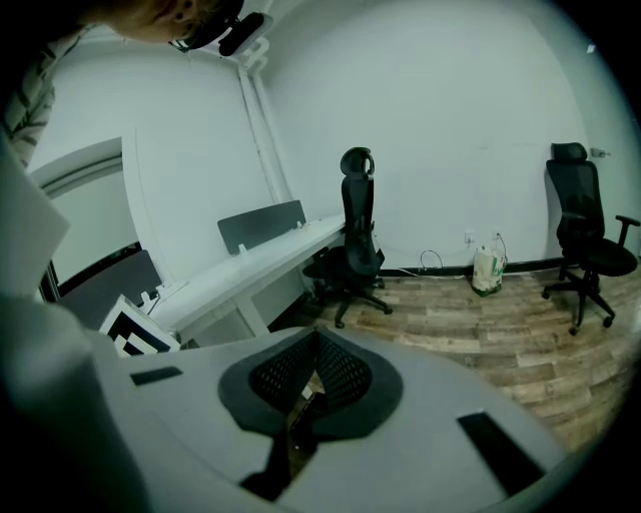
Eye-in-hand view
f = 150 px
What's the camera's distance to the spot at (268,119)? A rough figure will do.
About 122cm.
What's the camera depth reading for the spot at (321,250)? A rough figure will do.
Approximately 95cm.
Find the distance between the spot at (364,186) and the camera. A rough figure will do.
About 90cm from the camera.
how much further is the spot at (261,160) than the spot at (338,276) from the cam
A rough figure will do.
About 20cm.
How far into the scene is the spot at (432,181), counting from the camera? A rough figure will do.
Close to 97cm.
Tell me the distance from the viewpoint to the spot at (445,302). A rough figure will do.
Looks like 93cm.
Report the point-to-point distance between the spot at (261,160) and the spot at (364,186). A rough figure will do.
Estimated: 98cm.
